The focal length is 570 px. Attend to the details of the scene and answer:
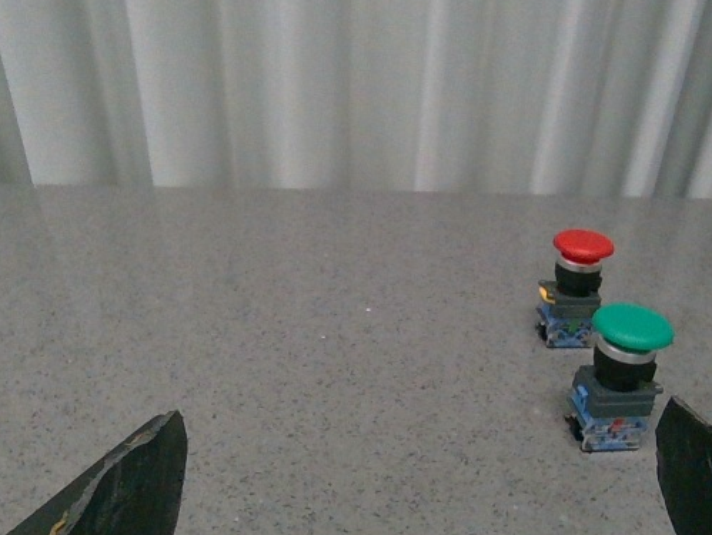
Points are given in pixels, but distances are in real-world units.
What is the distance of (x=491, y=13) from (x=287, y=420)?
0.507 metres

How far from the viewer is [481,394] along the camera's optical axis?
1.128ft

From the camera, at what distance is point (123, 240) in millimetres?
557

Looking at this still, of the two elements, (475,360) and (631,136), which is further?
(631,136)

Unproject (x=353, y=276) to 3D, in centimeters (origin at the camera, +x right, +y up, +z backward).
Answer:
(-0.2, -0.8, -49.0)

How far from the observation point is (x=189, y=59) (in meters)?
0.649

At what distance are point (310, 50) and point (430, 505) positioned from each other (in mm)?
516

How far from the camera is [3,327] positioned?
0.408m

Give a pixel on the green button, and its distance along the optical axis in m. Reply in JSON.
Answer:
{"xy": [631, 330], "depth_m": 0.271}

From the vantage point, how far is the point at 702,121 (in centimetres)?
67.5

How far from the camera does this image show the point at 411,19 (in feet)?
2.046

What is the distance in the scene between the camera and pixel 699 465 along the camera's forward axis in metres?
0.085

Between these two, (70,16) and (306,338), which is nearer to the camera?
(306,338)

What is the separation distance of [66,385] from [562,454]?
11.62 inches

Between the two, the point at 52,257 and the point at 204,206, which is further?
the point at 204,206

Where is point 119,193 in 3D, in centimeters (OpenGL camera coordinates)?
(-28.6, 8.9, -69.4)

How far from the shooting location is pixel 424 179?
68.7 centimetres

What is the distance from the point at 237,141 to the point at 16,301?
33.3 centimetres
